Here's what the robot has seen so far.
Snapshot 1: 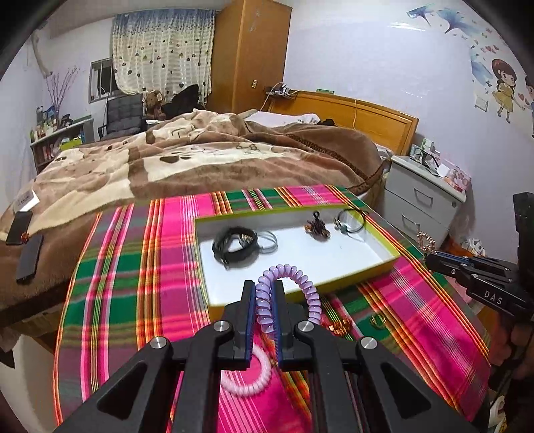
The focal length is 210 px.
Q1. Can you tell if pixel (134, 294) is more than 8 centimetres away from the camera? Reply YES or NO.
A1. YES.

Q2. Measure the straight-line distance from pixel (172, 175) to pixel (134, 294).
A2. About 49.8 centimetres.

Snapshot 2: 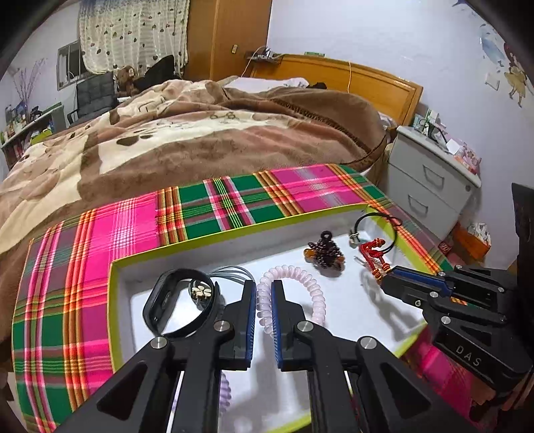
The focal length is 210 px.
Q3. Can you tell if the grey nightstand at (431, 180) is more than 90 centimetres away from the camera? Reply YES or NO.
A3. NO.

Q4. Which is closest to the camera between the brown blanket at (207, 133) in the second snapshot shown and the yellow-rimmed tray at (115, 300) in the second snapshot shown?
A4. The yellow-rimmed tray.

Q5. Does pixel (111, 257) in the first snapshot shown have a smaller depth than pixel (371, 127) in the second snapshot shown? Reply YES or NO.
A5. YES.

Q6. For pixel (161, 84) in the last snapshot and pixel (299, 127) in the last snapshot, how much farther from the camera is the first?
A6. About 20.6 centimetres.

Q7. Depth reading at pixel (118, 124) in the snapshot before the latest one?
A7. About 159.2 centimetres.

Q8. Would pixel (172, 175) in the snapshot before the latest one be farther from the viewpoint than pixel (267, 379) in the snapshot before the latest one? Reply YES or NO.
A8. YES.

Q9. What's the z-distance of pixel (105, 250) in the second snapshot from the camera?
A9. About 17.6 centimetres.

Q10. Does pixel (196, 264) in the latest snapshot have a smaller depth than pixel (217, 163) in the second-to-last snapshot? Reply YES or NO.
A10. YES.

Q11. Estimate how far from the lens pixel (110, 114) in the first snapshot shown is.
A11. About 150.8 centimetres.

